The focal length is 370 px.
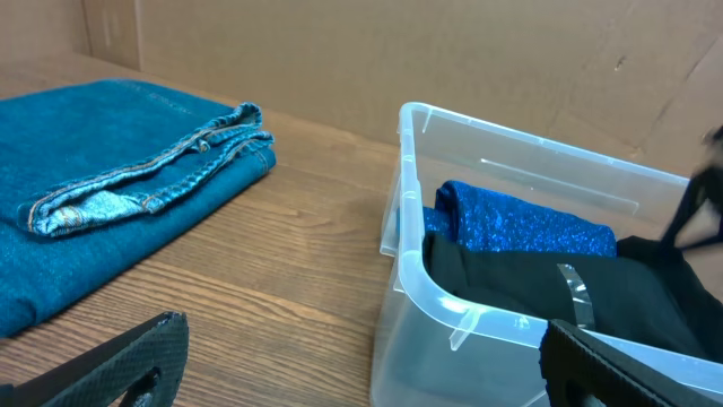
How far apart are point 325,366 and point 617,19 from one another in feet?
1.911

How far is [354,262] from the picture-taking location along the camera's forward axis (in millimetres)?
357

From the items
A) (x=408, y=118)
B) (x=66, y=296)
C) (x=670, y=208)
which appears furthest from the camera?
(x=670, y=208)

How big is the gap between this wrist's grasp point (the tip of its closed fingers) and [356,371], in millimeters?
189

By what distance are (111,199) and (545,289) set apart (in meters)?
0.327

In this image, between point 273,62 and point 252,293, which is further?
point 273,62

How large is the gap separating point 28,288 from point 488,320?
26.7 centimetres

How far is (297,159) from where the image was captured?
500 mm

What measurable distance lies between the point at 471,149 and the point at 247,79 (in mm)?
406

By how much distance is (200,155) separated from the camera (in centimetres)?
36.5

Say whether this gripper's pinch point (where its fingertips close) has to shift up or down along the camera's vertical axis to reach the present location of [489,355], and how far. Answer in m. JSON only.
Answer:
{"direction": "down", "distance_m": 0.037}

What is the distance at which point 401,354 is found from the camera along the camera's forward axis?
0.199 m

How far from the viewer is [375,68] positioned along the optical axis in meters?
0.569

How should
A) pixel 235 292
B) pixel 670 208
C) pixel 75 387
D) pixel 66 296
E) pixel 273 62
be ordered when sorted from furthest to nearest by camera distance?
pixel 273 62 → pixel 670 208 → pixel 235 292 → pixel 66 296 → pixel 75 387

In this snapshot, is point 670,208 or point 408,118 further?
point 670,208

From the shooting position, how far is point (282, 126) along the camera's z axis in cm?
57.8

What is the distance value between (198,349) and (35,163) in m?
0.214

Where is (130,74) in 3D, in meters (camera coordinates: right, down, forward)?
(-0.390, -0.219, 0.609)

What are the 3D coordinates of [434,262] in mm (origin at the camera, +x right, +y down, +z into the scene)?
(49, 40, 254)

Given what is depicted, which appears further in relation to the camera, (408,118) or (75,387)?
(408,118)

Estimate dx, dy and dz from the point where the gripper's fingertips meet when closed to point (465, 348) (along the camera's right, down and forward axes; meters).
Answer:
(0.049, 0.034, 0.076)

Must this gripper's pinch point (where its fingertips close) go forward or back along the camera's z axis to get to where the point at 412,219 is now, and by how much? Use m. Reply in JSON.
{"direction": "forward", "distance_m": 0.103}

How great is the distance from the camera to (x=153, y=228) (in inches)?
11.57

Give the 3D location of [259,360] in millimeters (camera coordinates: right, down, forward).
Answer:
(-72, 107, 253)

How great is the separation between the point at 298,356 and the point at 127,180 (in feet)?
0.660

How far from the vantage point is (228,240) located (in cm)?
34.1

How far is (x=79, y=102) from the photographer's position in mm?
412
